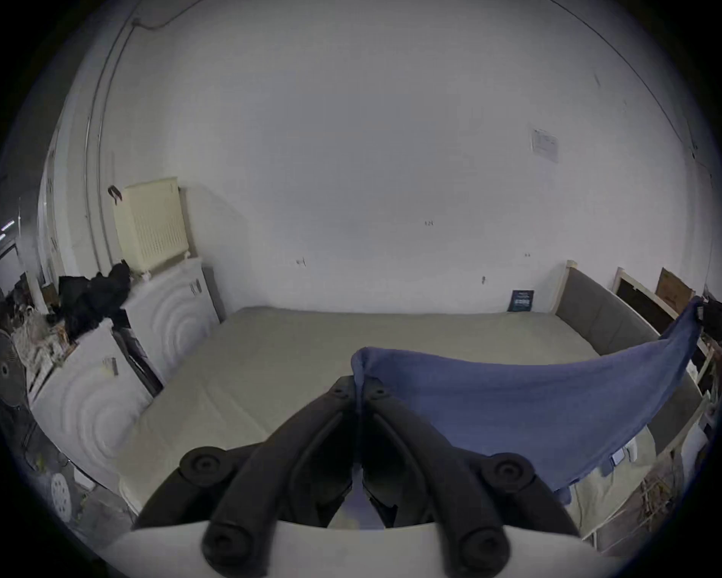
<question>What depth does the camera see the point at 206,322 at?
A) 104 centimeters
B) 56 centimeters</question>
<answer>A</answer>
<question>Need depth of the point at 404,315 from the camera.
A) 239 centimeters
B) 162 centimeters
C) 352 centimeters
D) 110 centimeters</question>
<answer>D</answer>
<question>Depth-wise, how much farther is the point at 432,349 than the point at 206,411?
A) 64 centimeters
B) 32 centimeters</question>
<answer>B</answer>
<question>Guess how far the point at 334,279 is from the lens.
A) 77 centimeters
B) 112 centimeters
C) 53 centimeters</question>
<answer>B</answer>
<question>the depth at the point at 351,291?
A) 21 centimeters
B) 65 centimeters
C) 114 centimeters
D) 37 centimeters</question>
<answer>C</answer>
